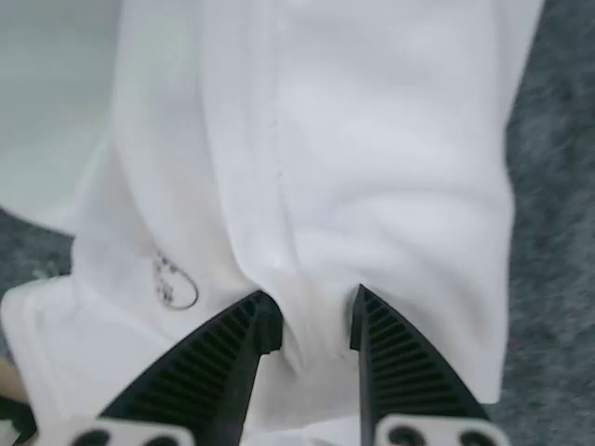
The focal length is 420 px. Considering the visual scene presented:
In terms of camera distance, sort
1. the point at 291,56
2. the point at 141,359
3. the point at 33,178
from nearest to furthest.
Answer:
the point at 291,56 → the point at 33,178 → the point at 141,359

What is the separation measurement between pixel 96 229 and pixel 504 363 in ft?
0.470

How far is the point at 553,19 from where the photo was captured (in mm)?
97

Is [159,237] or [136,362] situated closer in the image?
[159,237]

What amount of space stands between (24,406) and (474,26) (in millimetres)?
224

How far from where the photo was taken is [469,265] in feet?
0.385

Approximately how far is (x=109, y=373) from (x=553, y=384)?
0.521ft

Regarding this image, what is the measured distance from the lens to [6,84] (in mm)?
111

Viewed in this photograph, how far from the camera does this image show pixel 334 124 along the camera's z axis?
0.105 metres

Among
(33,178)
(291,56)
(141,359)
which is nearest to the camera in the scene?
(291,56)

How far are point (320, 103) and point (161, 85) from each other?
0.041m

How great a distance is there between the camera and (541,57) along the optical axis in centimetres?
10.1

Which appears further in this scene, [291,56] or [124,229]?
[124,229]

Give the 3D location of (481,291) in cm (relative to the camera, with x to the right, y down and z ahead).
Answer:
(5.1, 2.0, 12.2)

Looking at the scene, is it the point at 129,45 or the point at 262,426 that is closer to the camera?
the point at 129,45

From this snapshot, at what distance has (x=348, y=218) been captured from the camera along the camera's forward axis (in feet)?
0.382

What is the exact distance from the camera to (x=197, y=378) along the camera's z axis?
90mm

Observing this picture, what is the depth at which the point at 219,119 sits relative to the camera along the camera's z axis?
0.107 meters

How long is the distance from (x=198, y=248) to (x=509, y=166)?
0.294ft

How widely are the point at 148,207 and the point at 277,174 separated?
0.128 ft

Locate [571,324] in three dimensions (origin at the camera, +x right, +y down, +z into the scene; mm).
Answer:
(87, 33, 139)

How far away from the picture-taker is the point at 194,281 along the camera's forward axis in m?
0.128

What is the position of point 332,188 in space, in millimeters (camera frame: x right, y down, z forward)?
(7, -9, 112)
